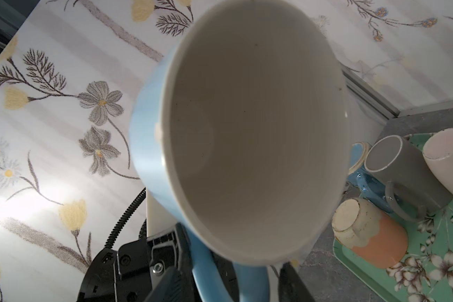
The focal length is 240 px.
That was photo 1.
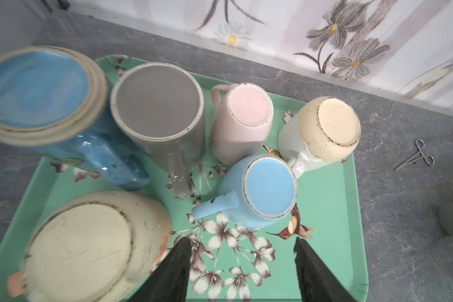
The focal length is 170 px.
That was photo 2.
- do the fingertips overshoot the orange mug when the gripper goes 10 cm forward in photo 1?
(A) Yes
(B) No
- B
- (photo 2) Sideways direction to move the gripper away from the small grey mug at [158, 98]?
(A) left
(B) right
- B
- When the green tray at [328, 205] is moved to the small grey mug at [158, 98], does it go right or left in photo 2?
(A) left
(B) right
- A
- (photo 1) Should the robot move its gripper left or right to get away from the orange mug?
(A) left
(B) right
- A
